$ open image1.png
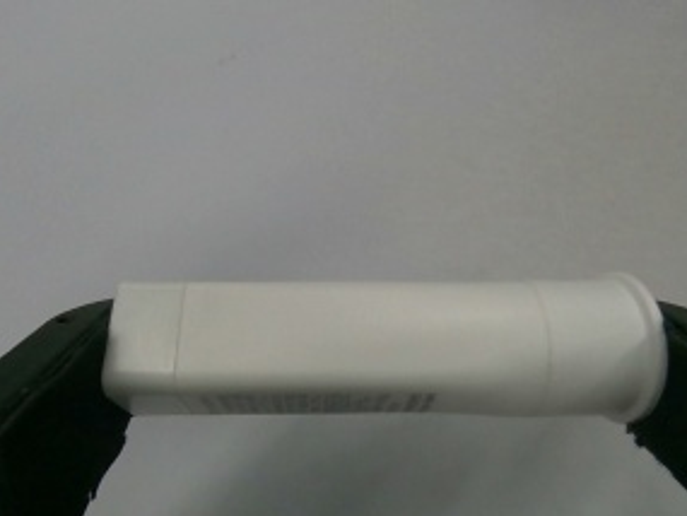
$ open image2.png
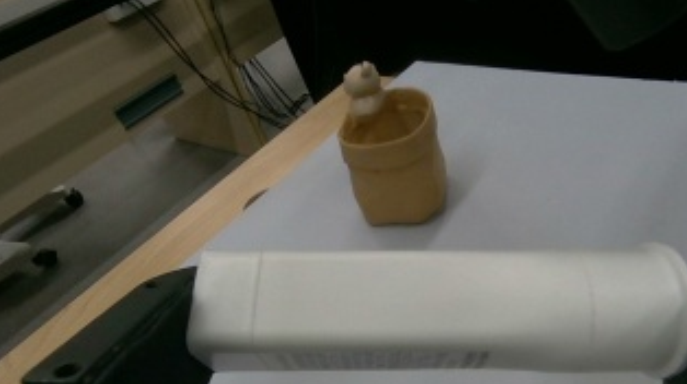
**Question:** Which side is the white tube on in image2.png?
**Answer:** right

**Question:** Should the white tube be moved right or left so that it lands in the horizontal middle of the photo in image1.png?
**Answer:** right

